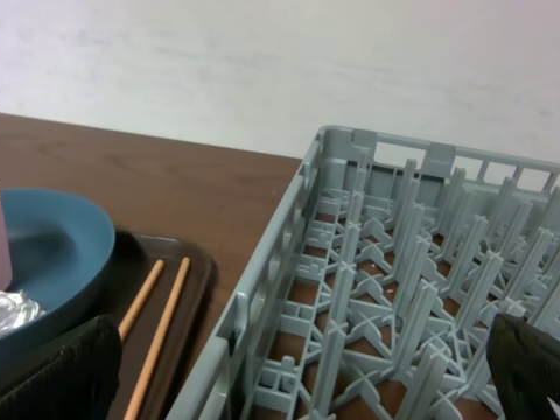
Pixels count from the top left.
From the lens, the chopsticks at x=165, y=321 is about 30 cm away.
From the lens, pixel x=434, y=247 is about 41 cm away.
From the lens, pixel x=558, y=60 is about 48 cm away.
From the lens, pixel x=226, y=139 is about 62 cm away.
